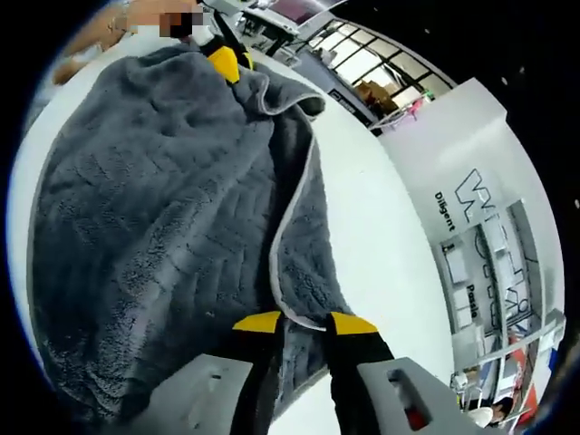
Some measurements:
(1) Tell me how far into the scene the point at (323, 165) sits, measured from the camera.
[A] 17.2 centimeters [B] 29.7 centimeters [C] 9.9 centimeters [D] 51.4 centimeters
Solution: B
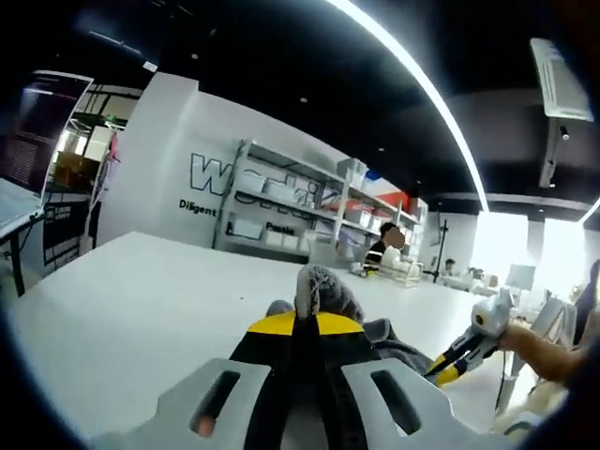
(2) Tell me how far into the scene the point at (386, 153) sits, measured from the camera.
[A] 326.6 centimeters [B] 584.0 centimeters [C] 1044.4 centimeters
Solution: A
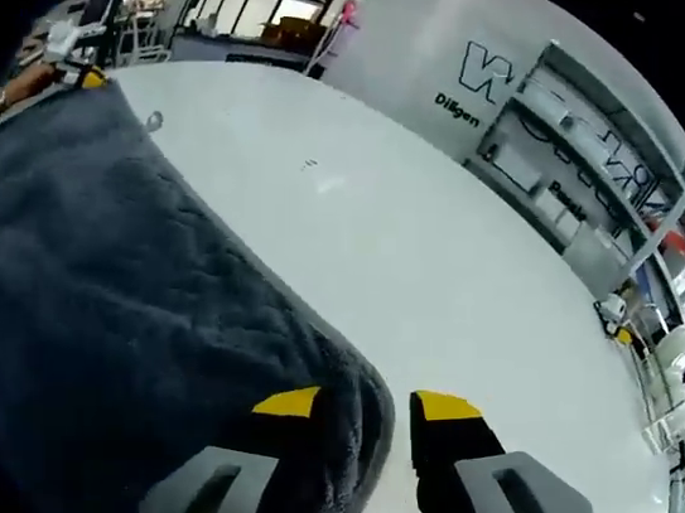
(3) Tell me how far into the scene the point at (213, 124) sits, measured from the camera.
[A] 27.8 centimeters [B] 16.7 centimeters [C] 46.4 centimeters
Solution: A
